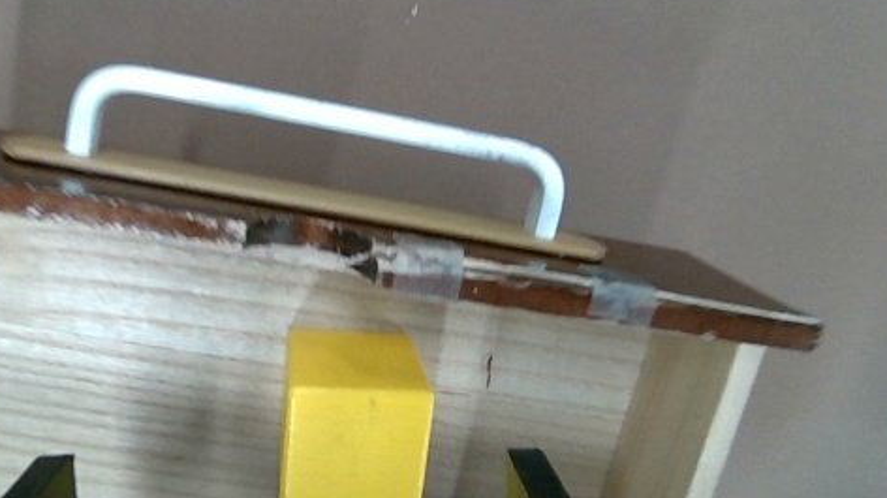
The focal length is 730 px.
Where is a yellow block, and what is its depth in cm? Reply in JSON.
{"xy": [359, 393], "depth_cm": 23.5}
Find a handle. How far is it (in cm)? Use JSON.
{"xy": [104, 83], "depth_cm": 22.7}
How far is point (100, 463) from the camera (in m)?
0.292
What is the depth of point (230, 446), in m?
0.295
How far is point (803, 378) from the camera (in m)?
0.450
